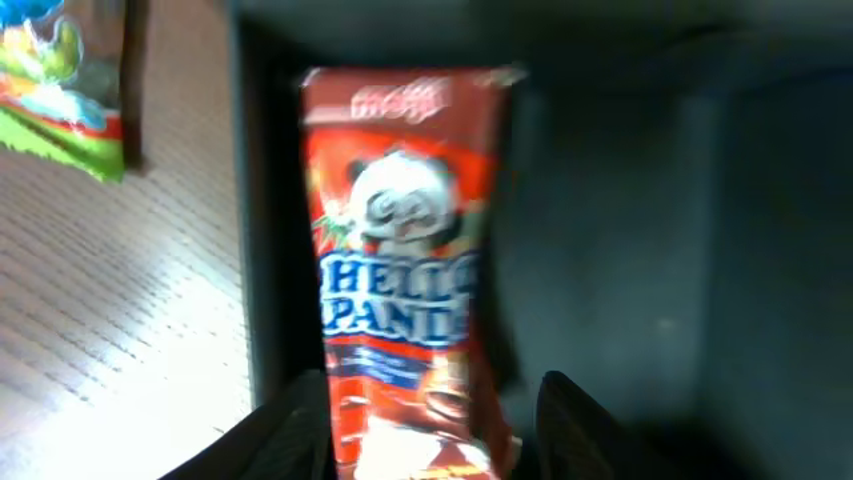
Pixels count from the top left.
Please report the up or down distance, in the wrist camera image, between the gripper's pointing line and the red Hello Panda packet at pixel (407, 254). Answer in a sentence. Offset is 1.2cm up.
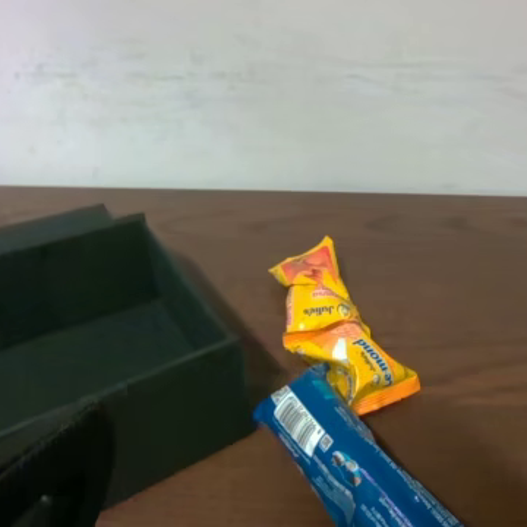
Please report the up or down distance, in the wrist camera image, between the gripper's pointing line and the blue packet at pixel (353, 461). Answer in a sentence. Offset is 11.3cm down.
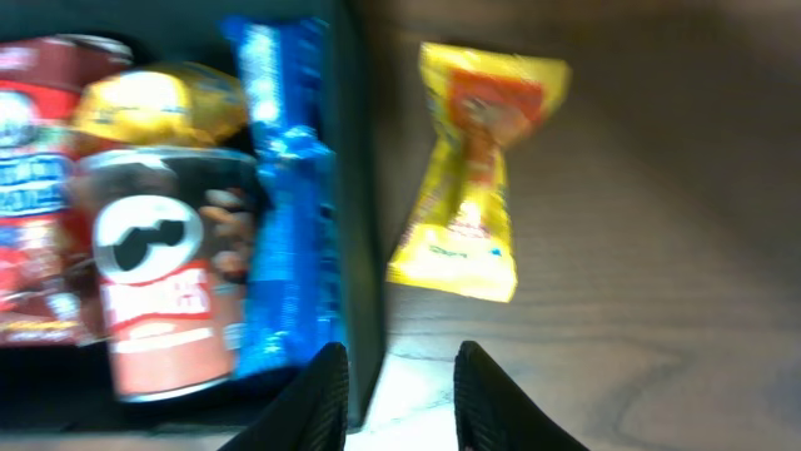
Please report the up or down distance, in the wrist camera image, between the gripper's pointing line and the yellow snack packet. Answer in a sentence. Offset is 1.5cm up.
